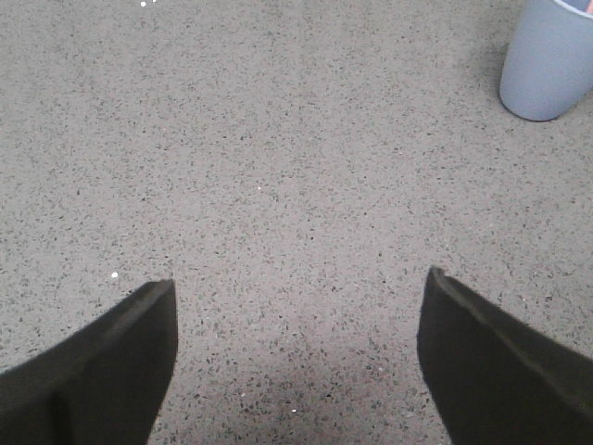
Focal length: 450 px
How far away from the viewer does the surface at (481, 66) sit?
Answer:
Around 40.9 centimeters
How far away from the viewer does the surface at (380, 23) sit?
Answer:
Around 43.9 centimeters
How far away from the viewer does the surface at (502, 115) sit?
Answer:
Around 37.7 centimeters
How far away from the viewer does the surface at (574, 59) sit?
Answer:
Around 31.0 centimeters
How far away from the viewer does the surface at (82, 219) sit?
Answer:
Around 32.4 centimeters
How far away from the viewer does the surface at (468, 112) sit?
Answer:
Around 37.9 centimeters
